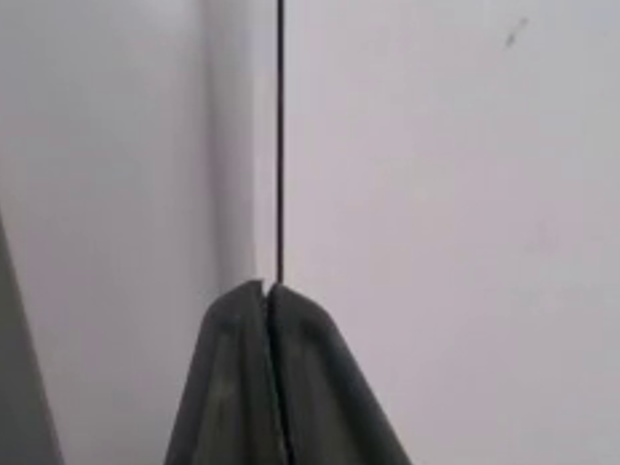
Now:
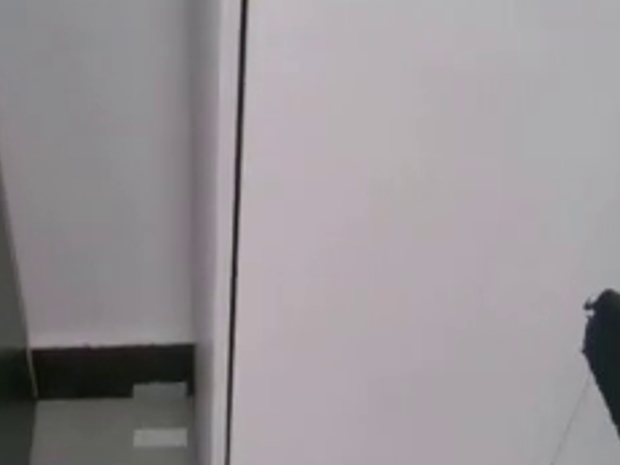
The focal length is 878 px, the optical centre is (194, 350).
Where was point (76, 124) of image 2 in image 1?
[113, 347]
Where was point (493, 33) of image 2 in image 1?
[515, 399]
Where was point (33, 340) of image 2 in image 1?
out of view
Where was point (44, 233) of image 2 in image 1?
[87, 434]
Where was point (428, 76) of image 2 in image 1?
[456, 431]
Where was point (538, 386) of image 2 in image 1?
out of view
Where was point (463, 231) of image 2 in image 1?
out of view
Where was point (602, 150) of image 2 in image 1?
out of view
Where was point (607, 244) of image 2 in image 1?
out of view
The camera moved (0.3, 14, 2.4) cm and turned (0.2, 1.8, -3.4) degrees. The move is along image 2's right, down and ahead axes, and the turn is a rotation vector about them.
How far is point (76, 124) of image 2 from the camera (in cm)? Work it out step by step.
In image 1: (113, 347)
Lens distortion: small
Corrected for the turn = (113, 347) rotated by (-0.2, -1.8, 3.4) degrees = (85, 344)
Disparity in y = 344 - 124 = 220 px
Pixels from centre = 344 - 350 = -6 px
Depth = (focal length * move down - pixels from centre * move ahead) / disparity = (878 * 14 - (-6) * 2.4) / 220 = (12292 - (-14.4)) / 220 = 12306.4 / 220 = 55.9 cm
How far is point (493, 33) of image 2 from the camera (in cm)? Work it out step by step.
In image 1: (515, 399)
Lens distortion: small
Corrected for the turn = (515, 399) rotated by (-0.2, -1.8, 3.4) degrees = (481, 419)
Disparity in y = 419 - 33 = 386 px
Pixels from centre = 419 - 350 = 69 px
Depth = (focal length * move down - pixels from centre * move ahead) / disparity = (878 * 14 - 69 * 2.4) / 386 = (12292 - 165.6) / 386 = 12126.4 / 386 = 31.4 cm
